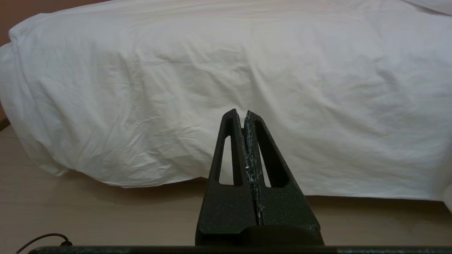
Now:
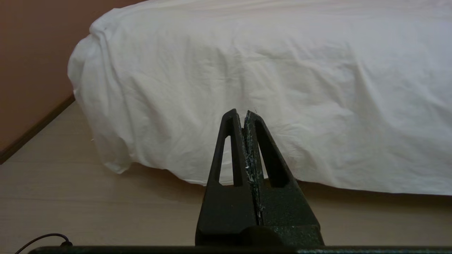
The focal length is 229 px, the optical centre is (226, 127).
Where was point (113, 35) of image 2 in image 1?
[25, 40]
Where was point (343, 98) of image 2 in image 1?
[242, 101]
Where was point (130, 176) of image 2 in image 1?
[74, 178]
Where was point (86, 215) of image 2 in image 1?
[20, 217]
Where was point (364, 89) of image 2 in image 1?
[259, 92]
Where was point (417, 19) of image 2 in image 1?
[319, 22]
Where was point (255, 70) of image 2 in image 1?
[154, 74]
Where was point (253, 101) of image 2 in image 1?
[154, 104]
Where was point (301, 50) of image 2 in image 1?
[197, 54]
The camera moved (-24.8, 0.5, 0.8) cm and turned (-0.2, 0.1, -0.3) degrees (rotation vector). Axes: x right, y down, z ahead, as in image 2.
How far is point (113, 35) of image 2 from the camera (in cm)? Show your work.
Match in image 1: (25, 40)
Lens distortion: small
Without the rotation = (25, 40) rotated by (0.2, -0.1, 0.3) degrees = (24, 38)
Shift in x = 24 - 113 = -89 px
Pixels from centre = 24 - 226 = -202 px
Depth = (focal length * move right - pixels from centre * move ahead) / shift = (229 * (-24.8) - (-202) * 0.8) / (-89) = (-5679.2 - (-161.6)) / (-89) = -5517.6 / (-89) = 62.0 cm
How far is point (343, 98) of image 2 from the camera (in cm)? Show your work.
Match in image 1: (242, 101)
Lens distortion: small
Without the rotation = (242, 101) rotated by (0.2, -0.1, 0.3) degrees = (242, 100)
Shift in x = 242 - 343 = -101 px
Pixels from centre = 242 - 226 = 16 px
Depth = (focal length * move right - pixels from centre * move ahead) / shift = (229 * (-24.8) - 16 * 0.8) / (-101) = (-5679.2 - 12.8) / (-101) = -5692 / (-101) = 56.4 cm
